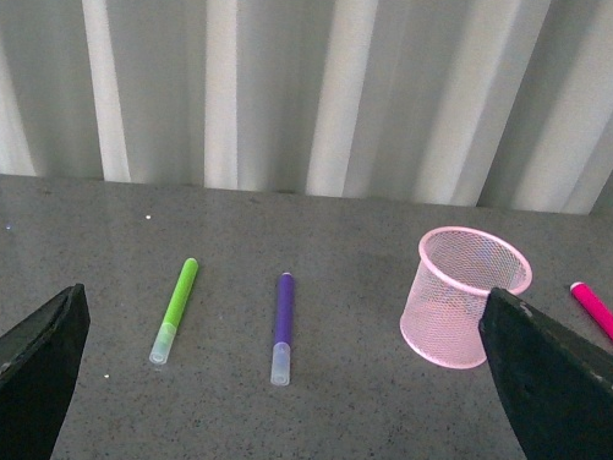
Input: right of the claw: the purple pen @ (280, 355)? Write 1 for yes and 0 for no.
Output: 1
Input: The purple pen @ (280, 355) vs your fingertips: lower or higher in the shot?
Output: Lower.
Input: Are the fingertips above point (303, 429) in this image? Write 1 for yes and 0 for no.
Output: 1.
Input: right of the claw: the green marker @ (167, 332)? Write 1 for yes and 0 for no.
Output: 0
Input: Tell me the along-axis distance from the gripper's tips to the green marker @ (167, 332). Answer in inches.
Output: Roughly 9.8 inches.
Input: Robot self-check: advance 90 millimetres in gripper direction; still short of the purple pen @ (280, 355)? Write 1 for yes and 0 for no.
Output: 1
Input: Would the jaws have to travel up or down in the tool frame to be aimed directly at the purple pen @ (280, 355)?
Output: Down.
